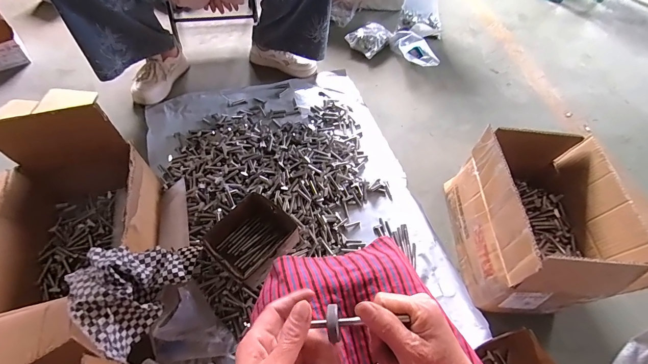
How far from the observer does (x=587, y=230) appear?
703mm

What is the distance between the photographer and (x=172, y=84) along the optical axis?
1.07 metres

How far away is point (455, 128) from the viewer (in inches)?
42.33

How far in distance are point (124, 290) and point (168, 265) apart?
7.6cm

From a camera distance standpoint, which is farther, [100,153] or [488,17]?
[488,17]

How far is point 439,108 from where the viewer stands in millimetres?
1115

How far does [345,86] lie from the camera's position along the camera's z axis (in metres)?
1.15

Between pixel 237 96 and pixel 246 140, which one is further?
pixel 237 96

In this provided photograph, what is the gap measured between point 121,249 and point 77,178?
0.31 meters

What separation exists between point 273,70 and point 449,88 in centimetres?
67.6

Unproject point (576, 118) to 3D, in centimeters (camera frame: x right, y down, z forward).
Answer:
(94.8, -23.9, 116.8)

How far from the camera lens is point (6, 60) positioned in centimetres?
108.0

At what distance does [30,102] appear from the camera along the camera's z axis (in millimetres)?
1015

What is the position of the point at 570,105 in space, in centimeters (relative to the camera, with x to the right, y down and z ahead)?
(95.4, -29.5, 120.4)

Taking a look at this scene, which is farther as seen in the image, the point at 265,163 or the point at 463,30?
the point at 463,30

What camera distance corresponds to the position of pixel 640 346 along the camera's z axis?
70.0cm

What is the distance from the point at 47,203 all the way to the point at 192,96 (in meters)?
0.52

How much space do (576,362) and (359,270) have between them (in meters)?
0.66

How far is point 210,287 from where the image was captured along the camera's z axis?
0.68 m

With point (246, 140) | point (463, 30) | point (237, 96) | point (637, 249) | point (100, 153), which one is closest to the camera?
point (637, 249)

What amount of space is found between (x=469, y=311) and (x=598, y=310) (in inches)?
12.22

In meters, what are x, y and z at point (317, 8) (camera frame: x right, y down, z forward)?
(-0.018, -0.499, 0.893)

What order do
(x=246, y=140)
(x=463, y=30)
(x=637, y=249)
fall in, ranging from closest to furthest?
1. (x=637, y=249)
2. (x=246, y=140)
3. (x=463, y=30)
